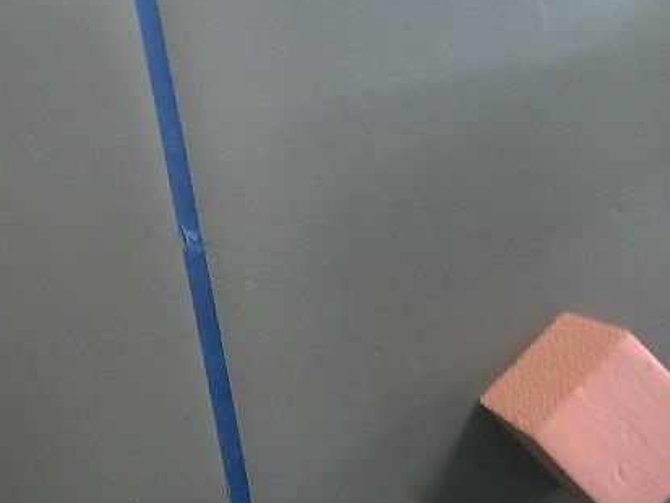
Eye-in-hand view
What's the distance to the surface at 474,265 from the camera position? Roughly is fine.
The camera is 37 cm from the surface at 474,265.
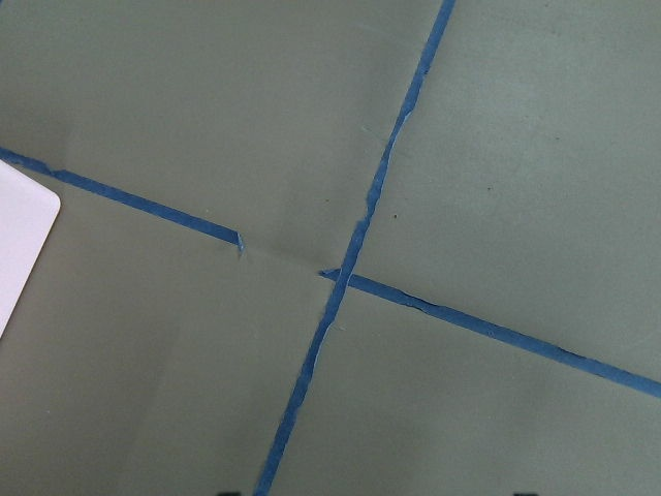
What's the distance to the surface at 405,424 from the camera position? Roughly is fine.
The camera is 34 cm from the surface at 405,424.
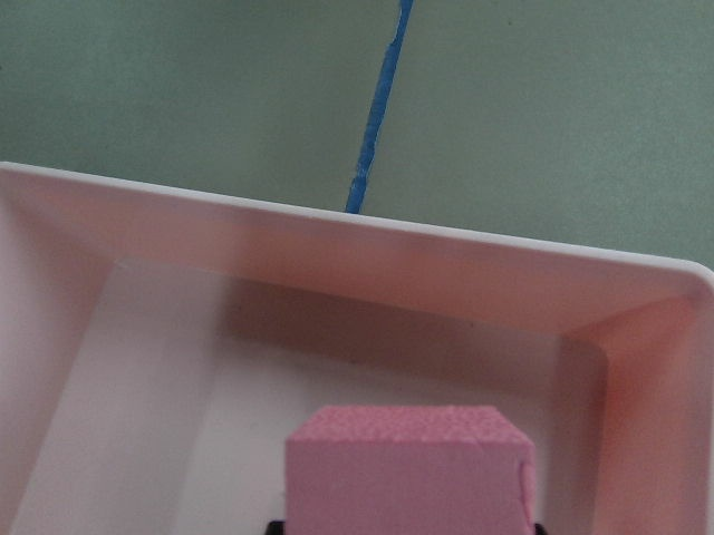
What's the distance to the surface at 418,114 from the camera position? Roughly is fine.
The camera is 34 cm from the surface at 418,114.
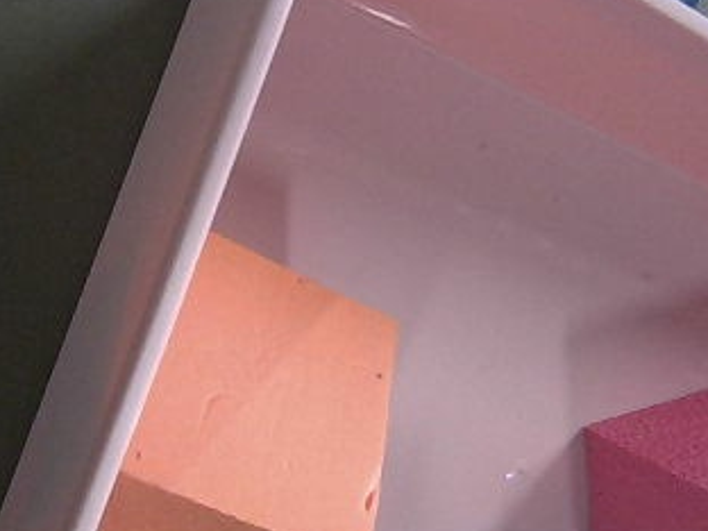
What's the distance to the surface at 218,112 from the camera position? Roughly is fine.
The camera is 19 cm from the surface at 218,112.
